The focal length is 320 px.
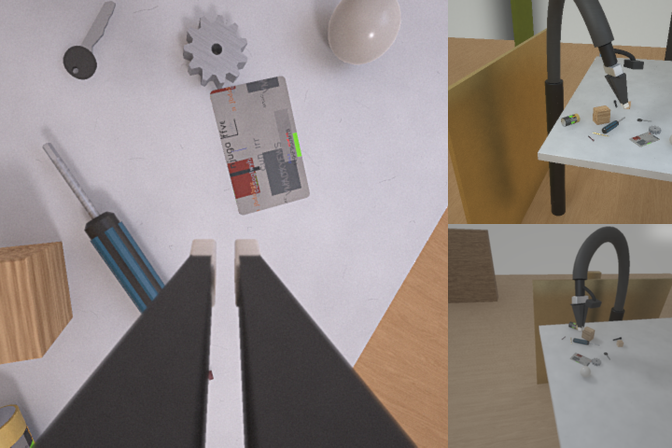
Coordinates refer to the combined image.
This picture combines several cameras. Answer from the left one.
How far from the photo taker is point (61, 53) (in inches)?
7.77

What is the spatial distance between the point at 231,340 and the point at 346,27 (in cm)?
21.8

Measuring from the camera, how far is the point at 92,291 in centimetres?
21.5

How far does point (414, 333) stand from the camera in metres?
1.245

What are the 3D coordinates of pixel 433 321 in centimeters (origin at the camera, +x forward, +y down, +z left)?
(125.4, 38.1, -81.8)

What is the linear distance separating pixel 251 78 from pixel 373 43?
0.248ft

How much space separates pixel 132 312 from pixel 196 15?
0.657ft

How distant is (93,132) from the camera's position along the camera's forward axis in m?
0.205

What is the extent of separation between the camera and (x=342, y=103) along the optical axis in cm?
23.1

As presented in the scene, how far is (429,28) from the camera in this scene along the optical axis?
236 mm

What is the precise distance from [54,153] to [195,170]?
0.085 metres

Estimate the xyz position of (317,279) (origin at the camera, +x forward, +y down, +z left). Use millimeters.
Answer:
(241, 42, -70)

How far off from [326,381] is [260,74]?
0.210 meters

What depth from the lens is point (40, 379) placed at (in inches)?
8.45

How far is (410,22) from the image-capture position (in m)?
0.233

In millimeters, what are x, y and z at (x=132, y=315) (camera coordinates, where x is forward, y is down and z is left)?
(221, 63, 62)

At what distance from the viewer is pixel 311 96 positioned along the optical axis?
8.91 inches
